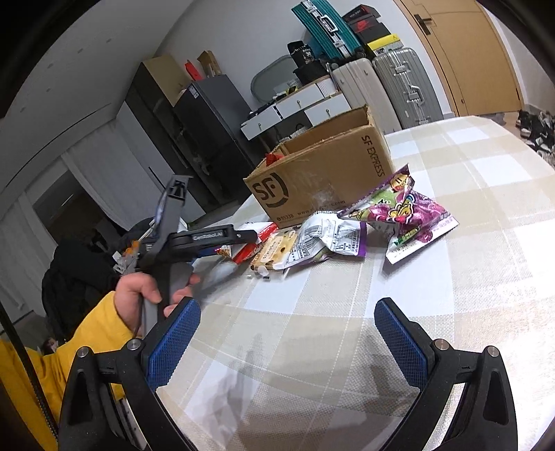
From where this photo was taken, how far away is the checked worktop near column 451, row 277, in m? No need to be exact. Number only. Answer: 0.13
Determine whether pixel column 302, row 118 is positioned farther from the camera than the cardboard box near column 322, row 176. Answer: yes
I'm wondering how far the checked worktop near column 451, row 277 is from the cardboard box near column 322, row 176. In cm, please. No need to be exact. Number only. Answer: 19
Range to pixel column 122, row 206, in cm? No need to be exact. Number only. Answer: 259
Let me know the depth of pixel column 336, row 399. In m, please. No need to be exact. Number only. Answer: 0.11
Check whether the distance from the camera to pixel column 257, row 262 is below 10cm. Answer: no
